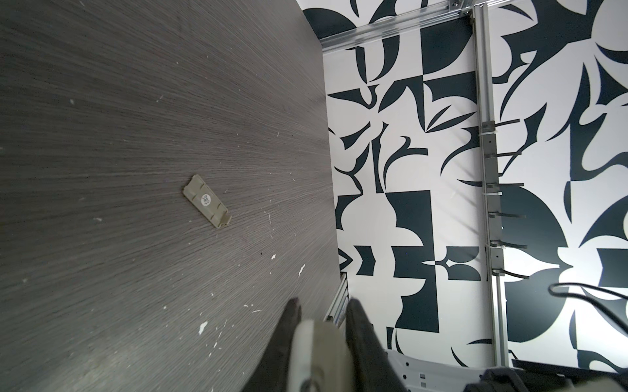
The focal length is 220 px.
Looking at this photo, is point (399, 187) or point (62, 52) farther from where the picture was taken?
point (399, 187)
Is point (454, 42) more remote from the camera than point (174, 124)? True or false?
true
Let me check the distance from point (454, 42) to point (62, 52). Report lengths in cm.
roughly 79.6 cm
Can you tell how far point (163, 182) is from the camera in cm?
roughly 18.7 cm
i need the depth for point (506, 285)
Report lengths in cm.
roughly 62.7 cm
